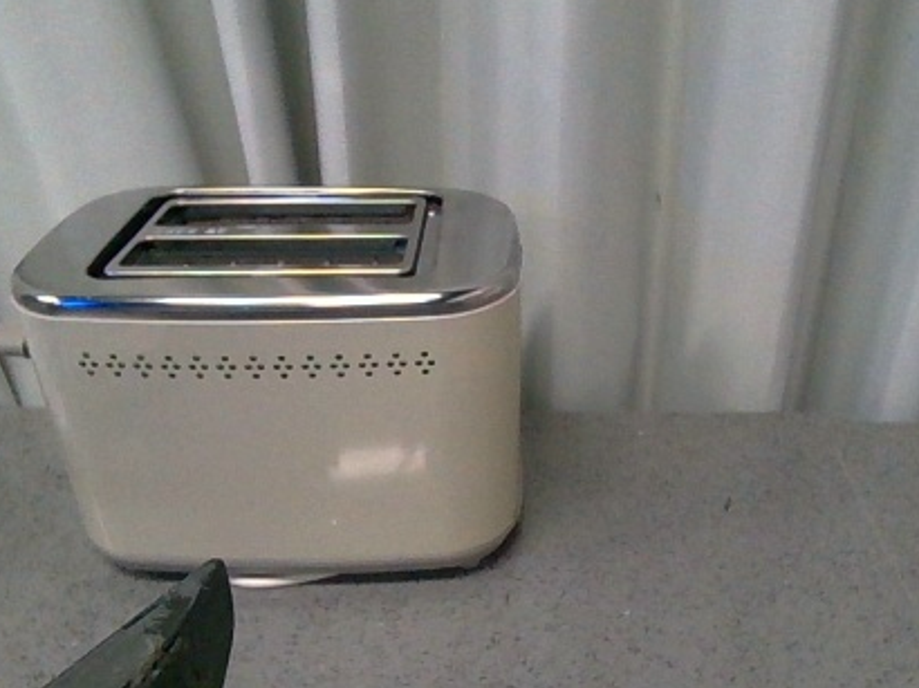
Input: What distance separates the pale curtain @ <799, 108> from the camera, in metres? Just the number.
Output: 0.547
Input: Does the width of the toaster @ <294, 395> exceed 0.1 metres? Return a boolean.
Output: true
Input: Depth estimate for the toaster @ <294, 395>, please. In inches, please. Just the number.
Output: 16.8
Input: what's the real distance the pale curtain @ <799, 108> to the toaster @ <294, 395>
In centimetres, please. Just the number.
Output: 35.2
